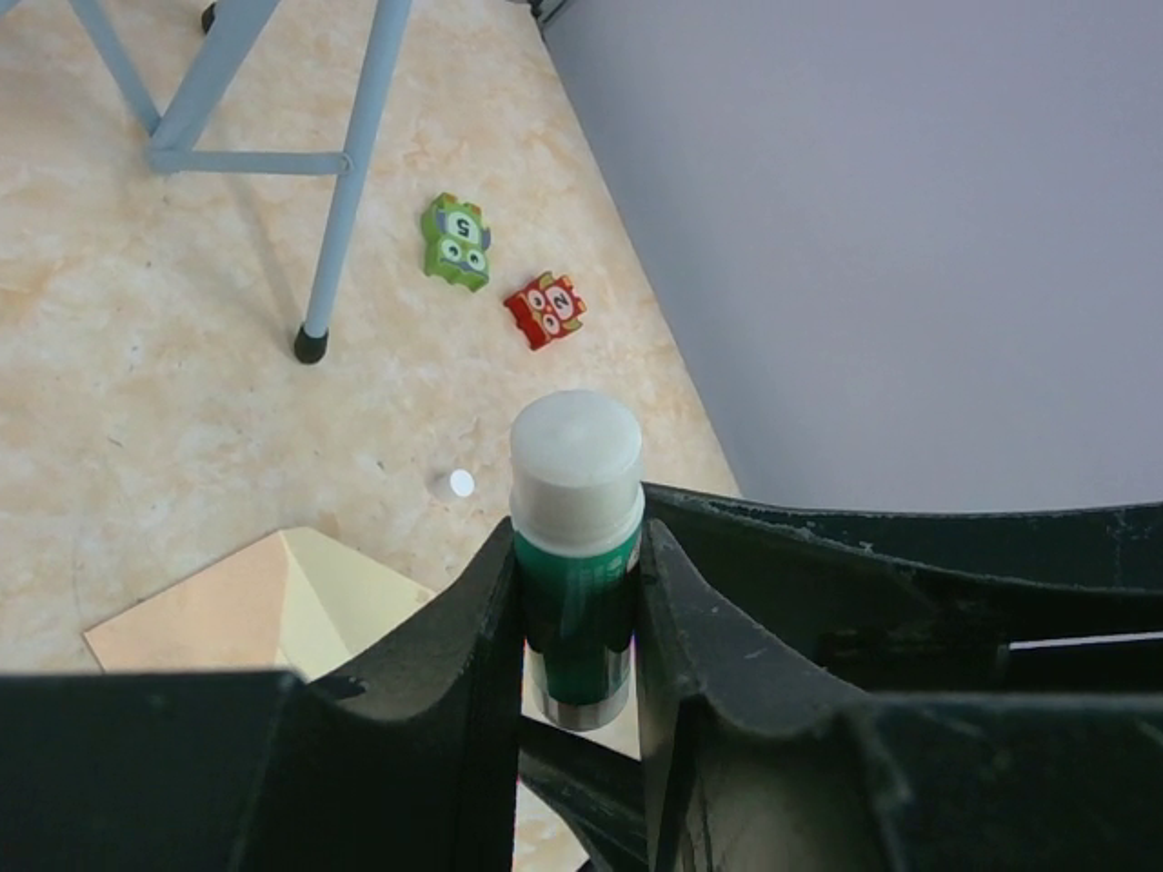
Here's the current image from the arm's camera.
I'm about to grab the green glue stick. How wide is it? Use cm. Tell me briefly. Around 1.8 cm across.
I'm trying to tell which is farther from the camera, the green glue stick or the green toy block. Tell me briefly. The green toy block is the farther one.
